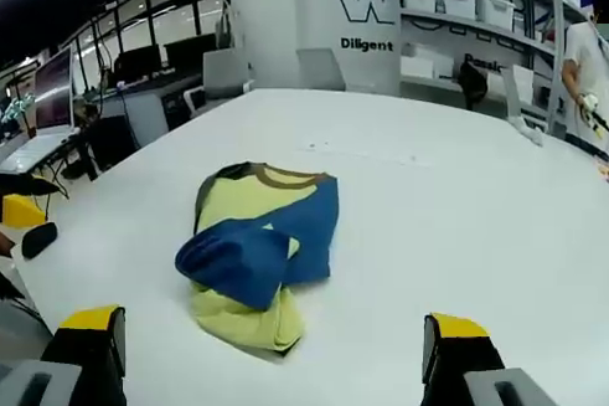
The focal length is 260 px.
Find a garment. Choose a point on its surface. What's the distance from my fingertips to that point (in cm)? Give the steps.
Where the fingertips would meet: at (289, 301), depth ≈ 12.8 cm
Garment: at (251, 307), depth ≈ 24.1 cm
Ahead = object depth - fingertip depth = 24.1 - 12.8 = 11.3 cm
Right of the fingertips ≈ -2.8 cm
Down from the fingertips ≈ 5.5 cm
Total distance = sqrt(ahead^2 + right^2 + down^2) = sqrt(11.3^2 + (-2.8)^2 + 5.5^2) = 12.9 cm
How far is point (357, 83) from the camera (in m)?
2.41
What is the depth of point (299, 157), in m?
0.55
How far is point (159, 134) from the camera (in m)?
2.17
